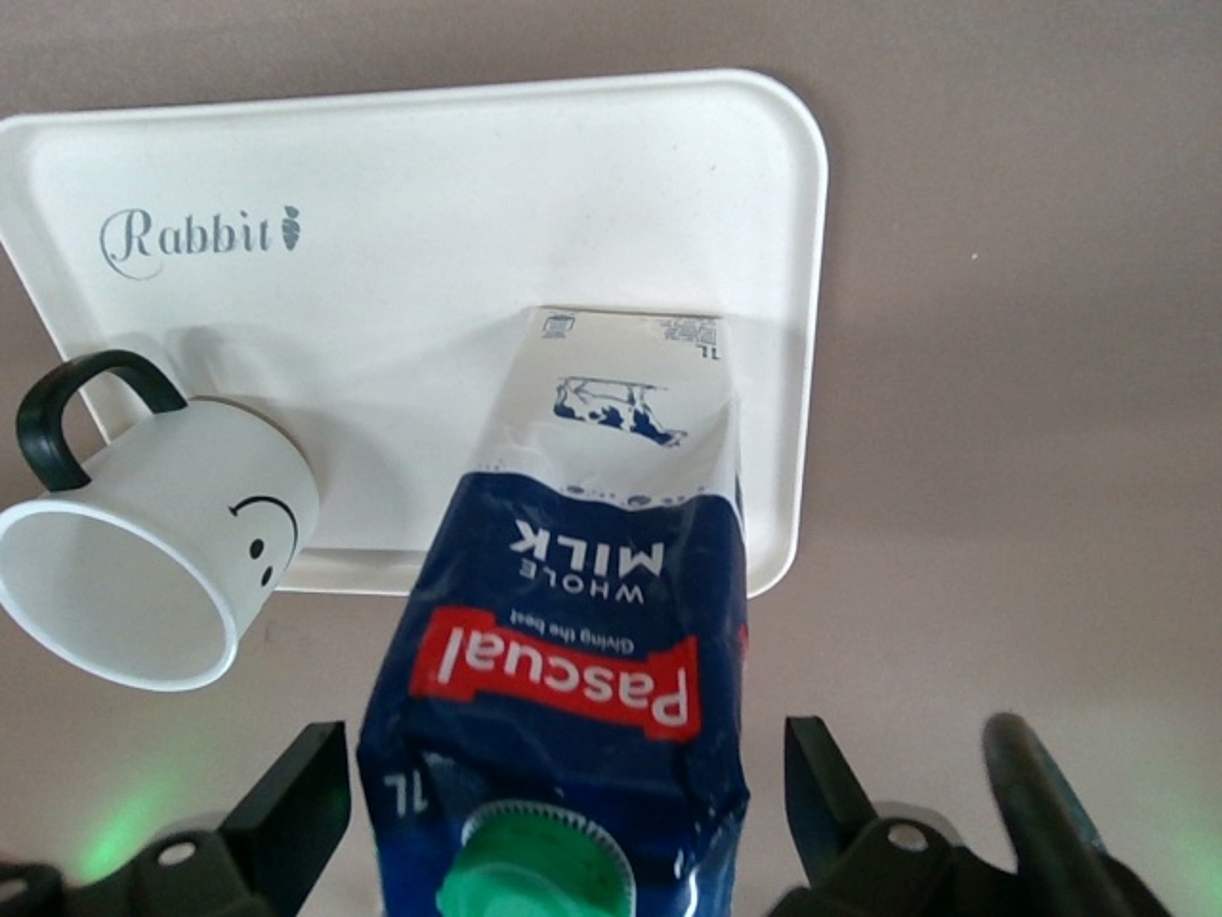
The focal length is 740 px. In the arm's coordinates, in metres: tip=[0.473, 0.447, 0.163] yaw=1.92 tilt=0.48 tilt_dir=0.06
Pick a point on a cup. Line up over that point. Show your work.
Cup: pixel (159, 505)
Where the gripper would land: (642, 389)
Error right in the image: about -0.165 m
Error up in the image: about -0.014 m
Image right, in the arm's axes = (cos(yaw), sin(yaw)) = (cos(1.92), sin(1.92)) = (-0.342, 0.940)
Image up, in the arm's axes = (-sin(yaw), cos(yaw)) = (-0.940, -0.342)
Move = error right * image right + error up * image up = -0.165 * (-0.342, 0.940) + (-0.014) * (-0.940, -0.342) = (0.070, -0.150) m
New position = tip + move = (0.473, 0.447) + (0.070, -0.150) = (0.543, 0.297) m
Length of the move = sqrt(0.070^2 + (-0.150)^2) = 0.166 m
Lined up already (within 0.02 m)? 0.166 >= 0.02, so no
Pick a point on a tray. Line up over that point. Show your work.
Tray: pixel (333, 266)
Where the gripper would land: (642, 389)
Error right in the image: about -0.121 m
Error up in the image: about 0.048 m
Image right, in the arm's axes = (cos(yaw), sin(yaw)) = (cos(1.92), sin(1.92)) = (-0.342, 0.940)
Image up, in the arm's axes = (-sin(yaw), cos(yaw)) = (-0.940, -0.342)
Move = error right * image right + error up * image up = -0.121 * (-0.342, 0.940) + 0.048 * (-0.940, -0.342) = (-0.004, -0.130) m
New position = tip + move = (0.473, 0.447) + (-0.004, -0.130) = (0.469, 0.317) m
Length of the move = sqrt((-0.004)^2 + (-0.130)^2) = 0.130 m
Lined up already (within 0.02 m)? 0.130 >= 0.02, so no
